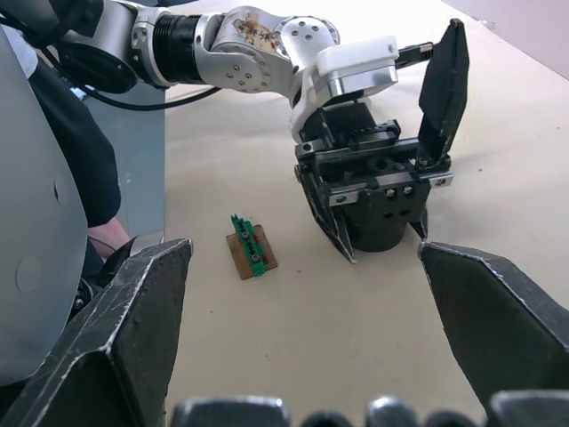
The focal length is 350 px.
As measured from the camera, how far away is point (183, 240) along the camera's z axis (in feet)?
0.335

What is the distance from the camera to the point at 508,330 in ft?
0.220

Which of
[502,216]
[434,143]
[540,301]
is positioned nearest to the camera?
[540,301]

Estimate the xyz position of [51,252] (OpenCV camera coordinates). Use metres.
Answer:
(-0.141, 0.025, 0.204)

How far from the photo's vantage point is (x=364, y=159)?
0.661 ft

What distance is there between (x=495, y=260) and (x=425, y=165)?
0.119 meters

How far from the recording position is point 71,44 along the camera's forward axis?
0.263m

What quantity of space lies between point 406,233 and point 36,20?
0.970 ft

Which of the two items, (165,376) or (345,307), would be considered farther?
(345,307)

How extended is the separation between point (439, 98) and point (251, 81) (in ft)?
0.573

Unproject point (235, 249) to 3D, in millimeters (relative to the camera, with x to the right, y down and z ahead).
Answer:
(-38, 28, 246)

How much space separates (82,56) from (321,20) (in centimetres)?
19.2

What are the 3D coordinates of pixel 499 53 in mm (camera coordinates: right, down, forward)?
(232, -172, 383)

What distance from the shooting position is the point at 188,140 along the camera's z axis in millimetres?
354

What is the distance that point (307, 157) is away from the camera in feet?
0.709

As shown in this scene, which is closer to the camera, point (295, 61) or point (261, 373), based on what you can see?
point (261, 373)

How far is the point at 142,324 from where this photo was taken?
67mm

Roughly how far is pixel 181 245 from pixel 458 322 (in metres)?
0.074

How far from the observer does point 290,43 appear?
27.0 centimetres

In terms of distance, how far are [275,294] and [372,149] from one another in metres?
0.107

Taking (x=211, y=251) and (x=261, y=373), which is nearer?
(x=261, y=373)

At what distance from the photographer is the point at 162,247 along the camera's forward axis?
0.290ft

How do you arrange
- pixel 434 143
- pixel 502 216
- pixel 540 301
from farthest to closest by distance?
pixel 502 216 → pixel 434 143 → pixel 540 301
